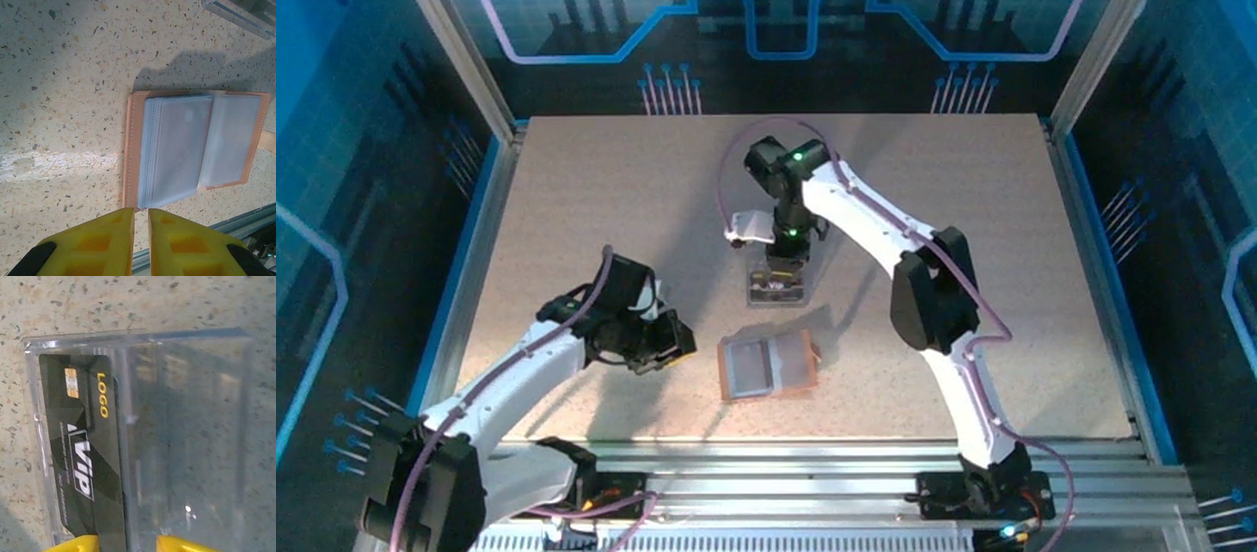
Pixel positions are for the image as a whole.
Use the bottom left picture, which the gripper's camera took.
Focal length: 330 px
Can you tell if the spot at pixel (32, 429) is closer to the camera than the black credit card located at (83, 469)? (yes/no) No
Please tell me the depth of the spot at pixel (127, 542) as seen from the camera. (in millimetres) 119 millimetres
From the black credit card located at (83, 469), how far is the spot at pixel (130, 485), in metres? 0.026 metres
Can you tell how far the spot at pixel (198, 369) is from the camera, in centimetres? 15.4 centimetres
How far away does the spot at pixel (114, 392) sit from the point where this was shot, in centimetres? 10.6 centimetres
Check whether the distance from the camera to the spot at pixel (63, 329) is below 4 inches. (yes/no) No
